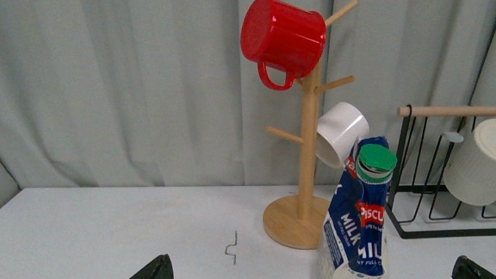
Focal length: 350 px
[request] Picture a shutter sliding down over the image from the top. Which gets covered first: the green cap near [376, 161] or the wooden mug tree?
[1] the green cap
[2] the wooden mug tree
[reply] 1
[request] In the camera's view, should the gripper head right or left to get from the green cap near [376, 161] to the cup?
[1] left
[2] right
[reply] 1
[request] Drawing a vertical line through the green cap near [376, 161], how many of the cup and the green cap near [376, 161] lie strictly to its left in the picture: one or none?
[1] one
[2] none
[reply] 1
[request] A helper must lay a rope straight from the camera to one object. Which requires the longest rope, the green cap near [376, 161] or the wooden mug tree?
[1] the wooden mug tree
[2] the green cap
[reply] 1
